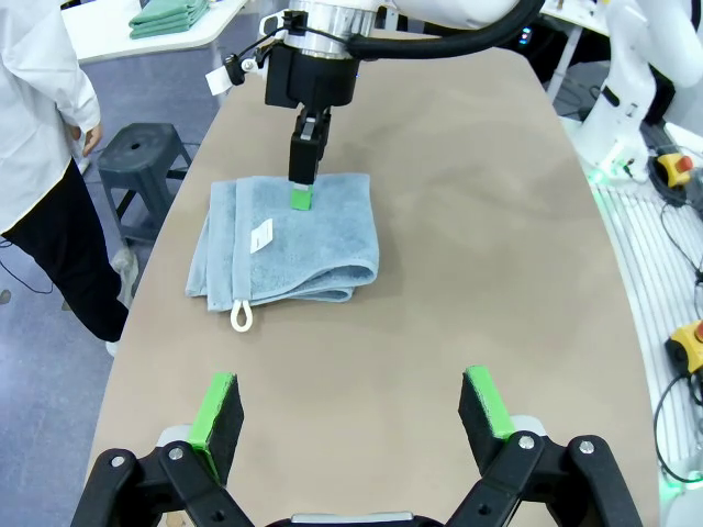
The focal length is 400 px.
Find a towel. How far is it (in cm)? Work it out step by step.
Location: (321, 255)
Opposite edges: (196, 247), (375, 233)
Size in the image = sqrt((375 - 196)^2 + (247 - 233)^2) = 180 px
Real size ≈ 20.6 cm
Depth = focal length * real size / size in the image = 400 * 20.6 / 180 = 45.8 cm
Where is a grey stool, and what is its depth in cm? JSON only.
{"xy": [135, 164], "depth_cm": 117.2}
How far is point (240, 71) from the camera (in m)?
0.375
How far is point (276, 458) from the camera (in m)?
0.321
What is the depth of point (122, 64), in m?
2.368
